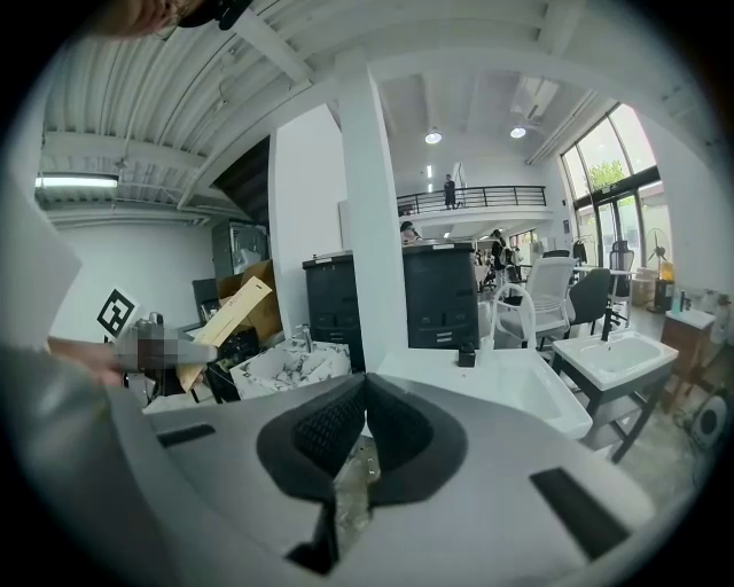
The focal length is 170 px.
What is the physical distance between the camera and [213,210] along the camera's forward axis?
2.182 m

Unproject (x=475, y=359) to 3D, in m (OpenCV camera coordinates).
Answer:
(0.463, 0.293, 0.646)

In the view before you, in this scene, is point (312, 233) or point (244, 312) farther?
point (312, 233)

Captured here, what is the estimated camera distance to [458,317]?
103.9cm

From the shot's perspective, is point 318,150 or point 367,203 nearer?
point 367,203

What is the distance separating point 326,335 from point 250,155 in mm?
2104

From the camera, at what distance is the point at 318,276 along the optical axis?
128.8 cm

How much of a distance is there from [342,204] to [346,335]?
1744 mm

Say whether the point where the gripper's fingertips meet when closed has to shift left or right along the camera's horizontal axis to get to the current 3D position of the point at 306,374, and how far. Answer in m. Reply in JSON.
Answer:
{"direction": "left", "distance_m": 0.353}

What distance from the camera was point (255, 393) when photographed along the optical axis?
62.6cm

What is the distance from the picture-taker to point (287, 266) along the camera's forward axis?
136.8cm

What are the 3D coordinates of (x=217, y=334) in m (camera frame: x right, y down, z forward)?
(-0.228, 0.065, 0.211)

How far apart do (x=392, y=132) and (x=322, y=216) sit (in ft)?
15.421

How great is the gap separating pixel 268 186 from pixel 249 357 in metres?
1.437

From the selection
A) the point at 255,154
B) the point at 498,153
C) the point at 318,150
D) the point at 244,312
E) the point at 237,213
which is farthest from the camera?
the point at 498,153

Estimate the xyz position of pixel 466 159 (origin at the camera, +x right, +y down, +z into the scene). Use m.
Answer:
(3.170, -4.231, 4.324)

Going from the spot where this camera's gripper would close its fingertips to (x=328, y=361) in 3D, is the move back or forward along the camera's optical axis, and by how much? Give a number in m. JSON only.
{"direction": "forward", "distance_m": 0.655}

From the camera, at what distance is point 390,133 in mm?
4131

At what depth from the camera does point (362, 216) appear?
0.787 meters

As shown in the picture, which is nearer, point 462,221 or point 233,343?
point 233,343

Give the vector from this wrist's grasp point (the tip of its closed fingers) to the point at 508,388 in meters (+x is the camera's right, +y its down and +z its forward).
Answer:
(0.520, 0.299, 0.371)

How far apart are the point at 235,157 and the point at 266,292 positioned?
2.246 metres

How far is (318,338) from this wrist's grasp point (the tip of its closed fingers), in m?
1.362

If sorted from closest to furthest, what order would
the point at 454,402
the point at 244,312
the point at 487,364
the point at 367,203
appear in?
the point at 454,402 → the point at 244,312 → the point at 487,364 → the point at 367,203

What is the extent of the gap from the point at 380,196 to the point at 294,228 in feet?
3.285

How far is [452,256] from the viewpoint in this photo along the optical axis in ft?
3.253

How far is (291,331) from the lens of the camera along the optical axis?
1392 mm
